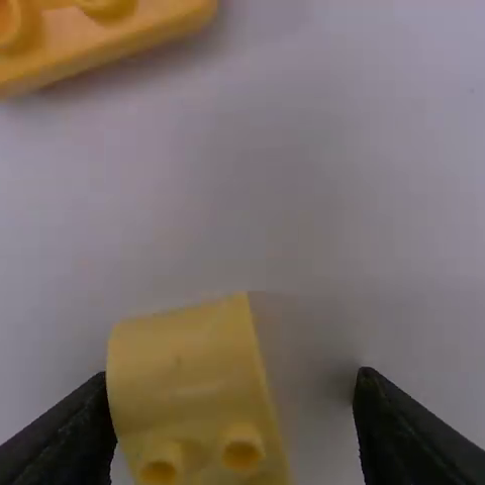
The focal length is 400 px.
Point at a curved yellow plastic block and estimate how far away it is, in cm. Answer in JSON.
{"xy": [191, 408], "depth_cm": 7.8}
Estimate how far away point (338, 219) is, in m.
0.088
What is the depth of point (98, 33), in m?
0.060
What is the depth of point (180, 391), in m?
0.077
